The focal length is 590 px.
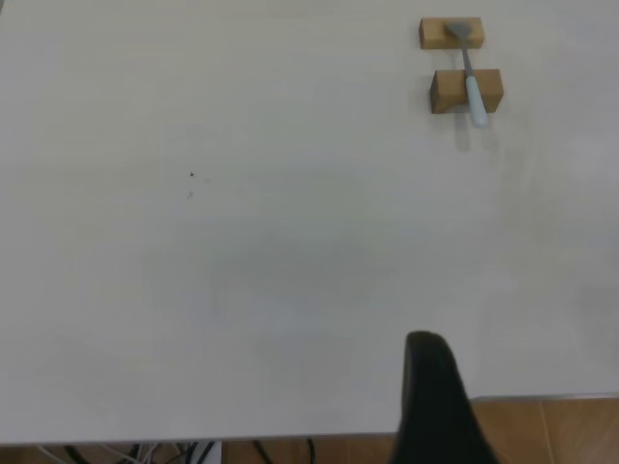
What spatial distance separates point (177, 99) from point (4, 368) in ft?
0.938

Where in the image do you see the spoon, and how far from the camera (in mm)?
[473, 87], 544 mm

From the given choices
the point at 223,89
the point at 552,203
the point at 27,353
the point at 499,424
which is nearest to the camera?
the point at 27,353

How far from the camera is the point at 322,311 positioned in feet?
1.604

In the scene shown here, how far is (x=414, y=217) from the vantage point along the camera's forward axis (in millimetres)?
527

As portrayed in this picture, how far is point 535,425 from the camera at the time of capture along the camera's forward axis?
1.301m

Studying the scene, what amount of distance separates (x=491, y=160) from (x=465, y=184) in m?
0.037

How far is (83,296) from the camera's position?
19.45 inches

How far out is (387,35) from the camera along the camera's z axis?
61.9 cm

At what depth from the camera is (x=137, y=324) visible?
1.586ft

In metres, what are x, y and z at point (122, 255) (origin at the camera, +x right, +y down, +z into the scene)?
(-0.166, 0.014, 0.510)

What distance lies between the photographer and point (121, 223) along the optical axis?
52.3 cm

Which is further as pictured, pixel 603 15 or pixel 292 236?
pixel 603 15

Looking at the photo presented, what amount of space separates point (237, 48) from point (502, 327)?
0.376 m

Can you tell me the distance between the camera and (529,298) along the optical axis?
496mm

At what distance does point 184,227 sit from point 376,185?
6.97 inches

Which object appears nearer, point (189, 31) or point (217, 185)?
point (217, 185)

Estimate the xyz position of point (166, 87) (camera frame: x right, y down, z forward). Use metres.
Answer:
(-0.147, -0.150, 0.588)
